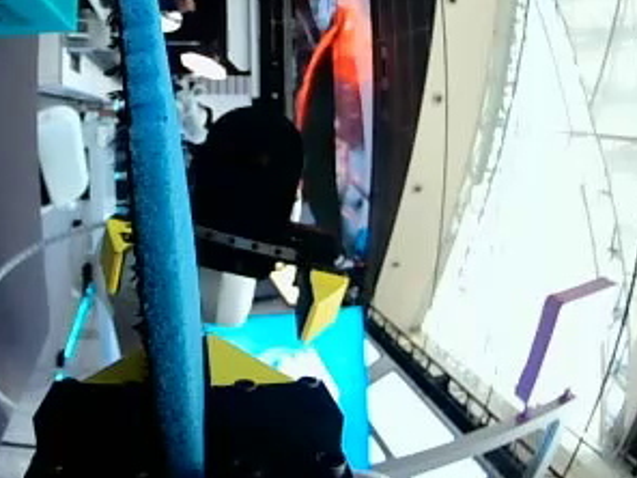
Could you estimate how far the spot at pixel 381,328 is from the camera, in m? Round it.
6.5m
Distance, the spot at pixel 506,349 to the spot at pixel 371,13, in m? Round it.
5.5m
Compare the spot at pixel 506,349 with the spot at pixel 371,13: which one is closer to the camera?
the spot at pixel 506,349
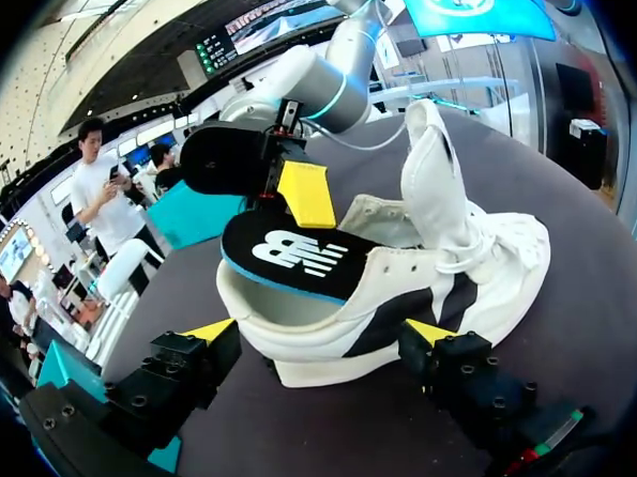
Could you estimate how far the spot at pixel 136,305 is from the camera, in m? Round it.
0.4m
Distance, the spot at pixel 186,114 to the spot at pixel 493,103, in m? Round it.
8.3m
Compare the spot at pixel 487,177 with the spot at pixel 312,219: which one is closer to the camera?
the spot at pixel 312,219
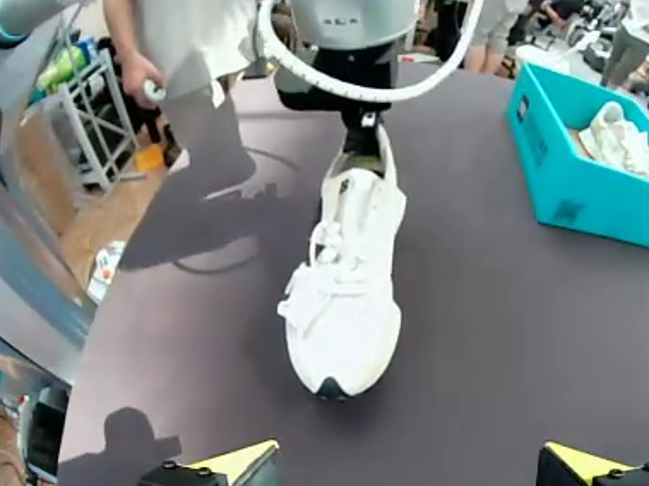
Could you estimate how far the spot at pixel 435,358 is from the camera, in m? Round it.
0.4m
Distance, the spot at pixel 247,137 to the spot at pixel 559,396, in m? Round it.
0.7m
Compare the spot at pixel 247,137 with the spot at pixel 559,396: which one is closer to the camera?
the spot at pixel 559,396
